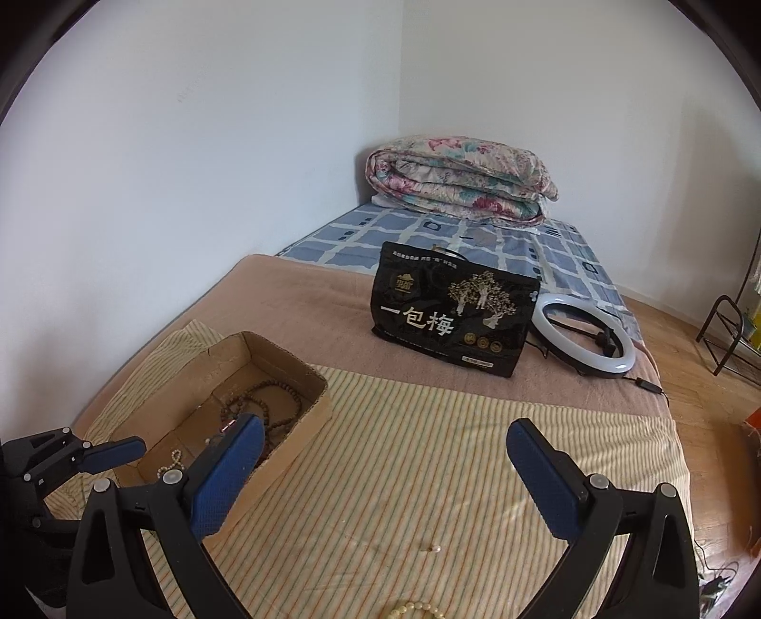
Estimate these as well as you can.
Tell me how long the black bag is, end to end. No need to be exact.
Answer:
about 23 centimeters
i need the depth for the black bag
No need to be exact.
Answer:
about 41 centimeters
